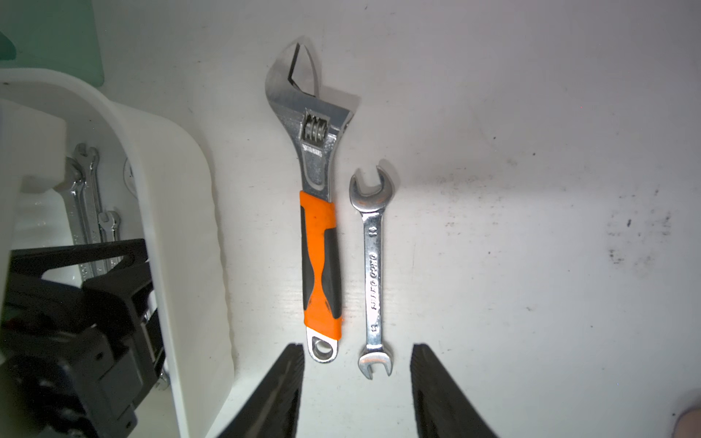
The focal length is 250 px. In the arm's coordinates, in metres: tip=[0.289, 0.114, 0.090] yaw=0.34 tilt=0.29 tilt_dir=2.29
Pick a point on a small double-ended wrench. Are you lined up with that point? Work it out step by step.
Small double-ended wrench: at (373, 265)
Going straight down, the gripper lands at: (365, 271)
Gap right in the picture ~ 0.005 m
Gap up in the picture ~ 0.003 m
Picture right, in the arm's axes = (cos(yaw), sin(yaw)) = (cos(0.34), sin(0.34)) = (0.943, 0.333)
Picture up, in the arm's axes = (-sin(yaw), cos(yaw)) = (-0.333, 0.943)
Move = gap right * picture right + gap up * picture up = 0.005 * (0.943, 0.333) + 0.003 * (-0.333, 0.943) = (0.004, 0.004) m
Goal = tip + move = (0.289, 0.114) + (0.004, 0.004) = (0.293, 0.118) m
Distance to move = sqrt(0.004**2 + 0.004**2) = 0.006 m
Lined up (within 0.02 m)? 0.006 < 0.02, so yes
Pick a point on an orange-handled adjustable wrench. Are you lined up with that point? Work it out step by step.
Orange-handled adjustable wrench: at (318, 246)
Going straight down, the gripper lands at: (365, 271)
Gap right in the picture ~ -0.031 m
Gap up in the picture ~ 0.018 m
Picture right, in the arm's axes = (cos(yaw), sin(yaw)) = (cos(0.34), sin(0.34)) = (0.943, 0.333)
Picture up, in the arm's axes = (-sin(yaw), cos(yaw)) = (-0.333, 0.943)
Move = gap right * picture right + gap up * picture up = -0.031 * (0.943, 0.333) + 0.018 * (-0.333, 0.943) = (-0.035, 0.007) m
Goal = tip + move = (0.289, 0.114) + (-0.035, 0.007) = (0.254, 0.121) m
Distance to move = sqrt((-0.035)**2 + 0.007**2) = 0.036 m
Lined up (within 0.02 m)? 0.036 >= 0.02, so no
